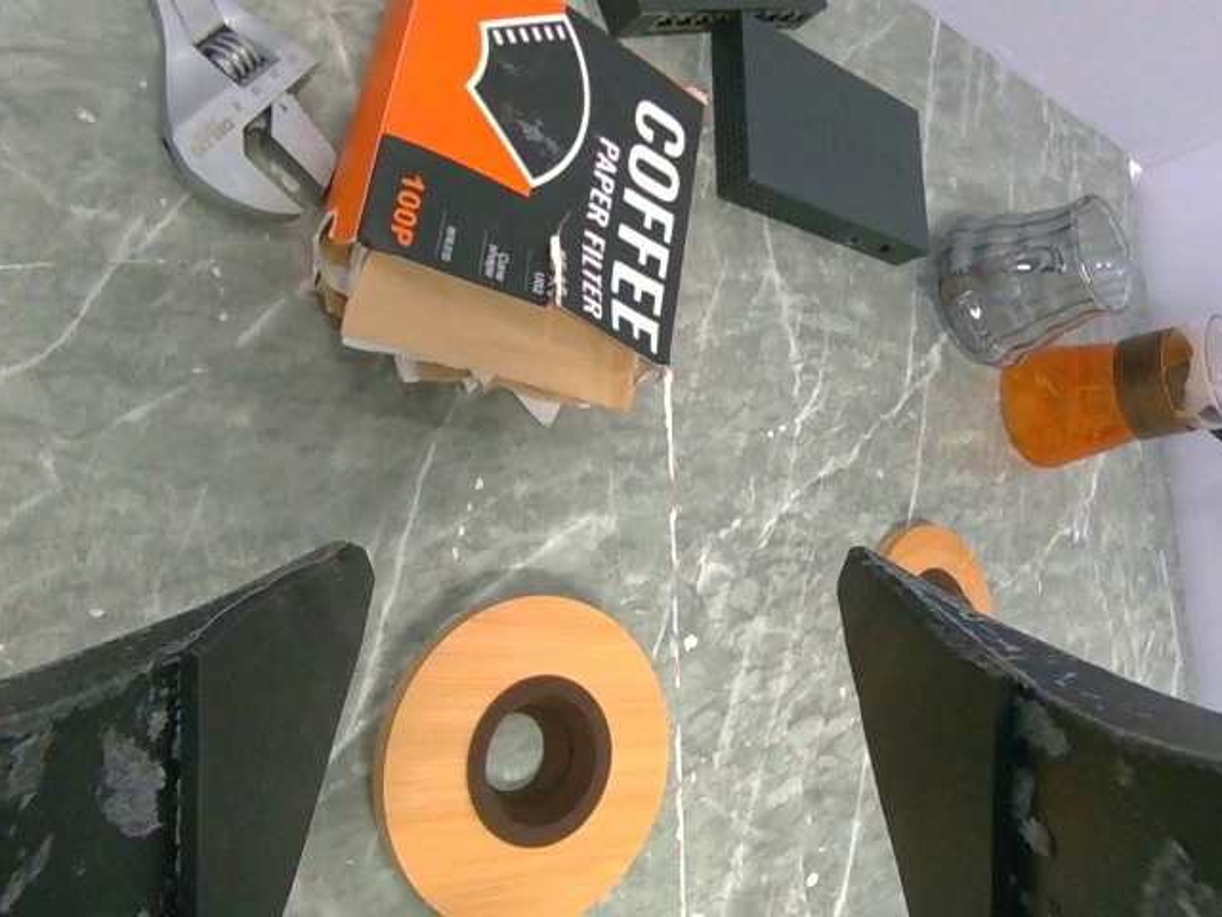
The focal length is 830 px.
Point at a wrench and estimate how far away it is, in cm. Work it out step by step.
Position in the image: (216, 125)
Edges: (161, 116), (298, 102)
Span in pixels = √((298 - 161)² + (116 - 102)²) = 138 px
Real span ≈ 4.5 cm
Distance = focal length × real span / span in pixels = 830 × 4.5 / 138 = 27.1 cm
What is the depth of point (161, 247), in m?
0.276
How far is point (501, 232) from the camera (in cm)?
29.0
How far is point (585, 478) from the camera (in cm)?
36.6
